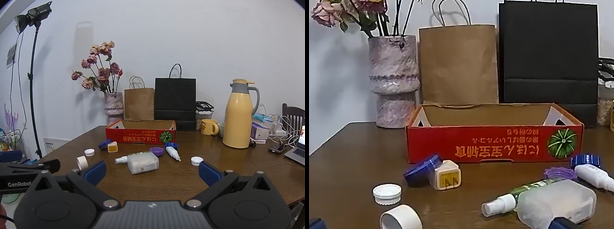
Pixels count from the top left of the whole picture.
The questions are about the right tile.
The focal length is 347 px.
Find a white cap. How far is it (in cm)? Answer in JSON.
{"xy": [387, 194], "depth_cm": 47.7}
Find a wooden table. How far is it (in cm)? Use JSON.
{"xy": [348, 178], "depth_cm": 57.8}
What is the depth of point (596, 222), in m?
0.403
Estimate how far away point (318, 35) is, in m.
0.964
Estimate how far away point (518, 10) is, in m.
0.815
